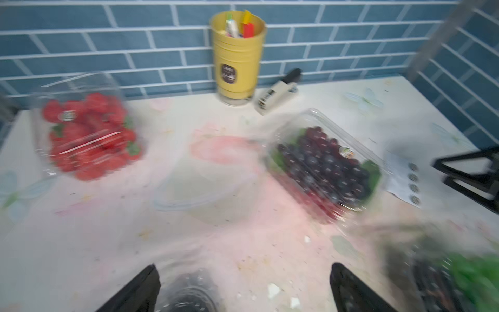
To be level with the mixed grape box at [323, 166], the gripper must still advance 20 centimetres.
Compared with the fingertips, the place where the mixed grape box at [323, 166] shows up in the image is higher.
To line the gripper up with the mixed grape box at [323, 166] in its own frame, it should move 13 centimetres to the right and 4 centimetres down.
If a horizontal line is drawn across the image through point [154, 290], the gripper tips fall above it.
